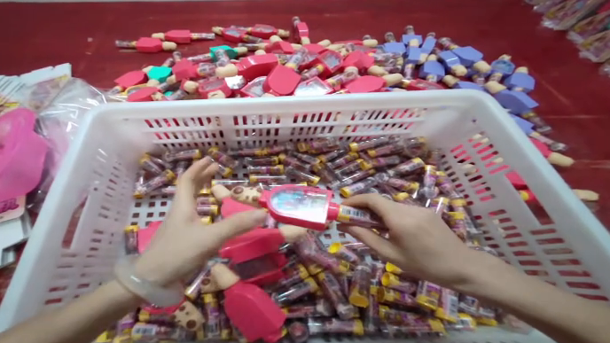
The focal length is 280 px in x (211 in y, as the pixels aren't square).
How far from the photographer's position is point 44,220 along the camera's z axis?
10.71 inches

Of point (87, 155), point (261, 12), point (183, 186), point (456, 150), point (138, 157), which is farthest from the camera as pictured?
point (261, 12)

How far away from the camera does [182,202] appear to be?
0.820 feet

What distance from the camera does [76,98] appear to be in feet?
1.688

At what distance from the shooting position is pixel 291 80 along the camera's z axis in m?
0.469

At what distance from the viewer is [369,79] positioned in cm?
53.4

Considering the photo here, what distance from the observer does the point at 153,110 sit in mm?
373

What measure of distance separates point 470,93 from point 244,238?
16.94 inches

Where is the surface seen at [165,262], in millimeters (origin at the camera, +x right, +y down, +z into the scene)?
(-110, 94, 215)

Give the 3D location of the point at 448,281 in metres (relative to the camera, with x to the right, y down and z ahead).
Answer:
(0.116, 0.120, 0.280)

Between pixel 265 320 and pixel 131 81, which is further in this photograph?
pixel 131 81

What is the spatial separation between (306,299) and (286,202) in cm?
22.3

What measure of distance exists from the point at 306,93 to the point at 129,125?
0.312 m

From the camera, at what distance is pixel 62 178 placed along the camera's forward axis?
0.954ft

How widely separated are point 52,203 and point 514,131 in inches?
23.28

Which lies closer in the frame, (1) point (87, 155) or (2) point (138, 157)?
(1) point (87, 155)

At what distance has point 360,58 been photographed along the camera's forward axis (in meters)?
0.598

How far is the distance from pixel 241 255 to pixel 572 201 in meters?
0.391

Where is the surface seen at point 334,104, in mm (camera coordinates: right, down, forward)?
(43, -140, 438)

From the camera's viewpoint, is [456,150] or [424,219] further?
[456,150]

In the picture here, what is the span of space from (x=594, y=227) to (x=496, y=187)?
0.118m

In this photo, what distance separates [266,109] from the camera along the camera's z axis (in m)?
0.422

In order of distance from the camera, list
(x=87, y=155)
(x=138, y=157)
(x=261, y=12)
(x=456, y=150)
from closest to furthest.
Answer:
1. (x=87, y=155)
2. (x=138, y=157)
3. (x=456, y=150)
4. (x=261, y=12)
